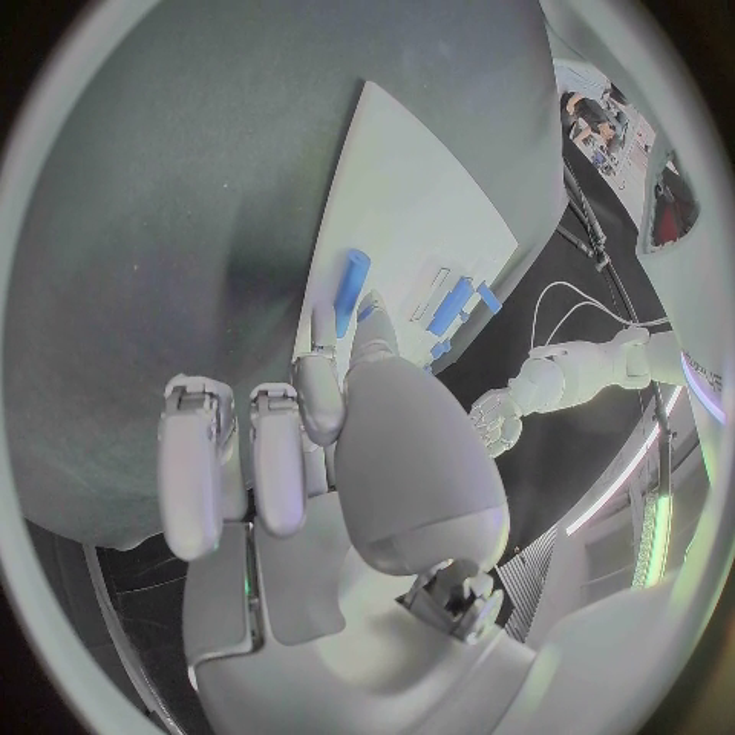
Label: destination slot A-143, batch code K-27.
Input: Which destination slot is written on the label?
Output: The label gives the destination slot as A-143.
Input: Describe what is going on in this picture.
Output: A robot hand with pale grey fingers is reaching over a table, seen through a round wide-angle view. Near its fingertips is a blue cylinder, and a pale board with more blue pieces lies on the table. Another robot arm and hand can be seen on the right, with cables and light strips in the background.
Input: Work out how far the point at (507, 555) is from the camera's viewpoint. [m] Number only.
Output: 0.826
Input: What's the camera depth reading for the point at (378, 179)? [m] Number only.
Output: 0.090
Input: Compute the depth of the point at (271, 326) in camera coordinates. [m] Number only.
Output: 0.121
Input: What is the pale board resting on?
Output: The dark grey-green table
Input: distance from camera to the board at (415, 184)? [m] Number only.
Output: 0.104
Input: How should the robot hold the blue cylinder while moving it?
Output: Grip it gently but firmly between the fingertips and keep it steady so it doesn't slip or bump the board.
